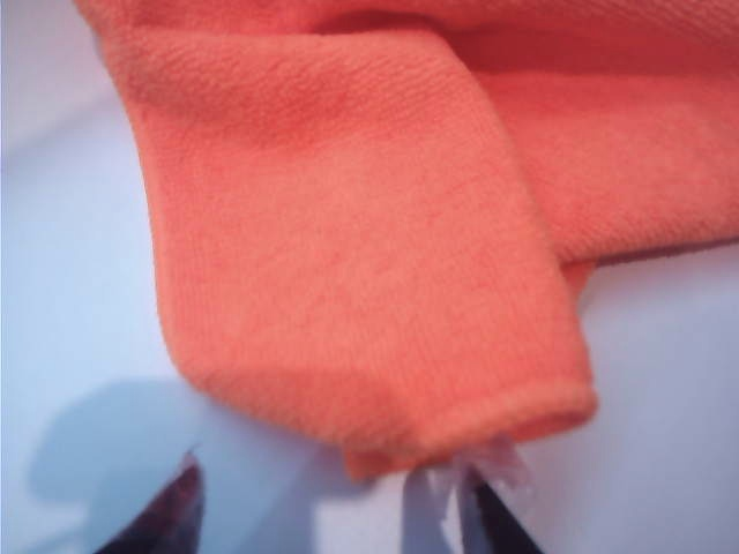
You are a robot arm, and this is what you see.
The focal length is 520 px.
Does the extended centerline of the gripper come within 2 cm of the cloth located at column 378, row 176? (Y/N)
N

Ignoring left-right and up-down, how far ahead of the fingers along the approach axis is the cloth located at column 378, row 176? I need it in centimeters.
7.2

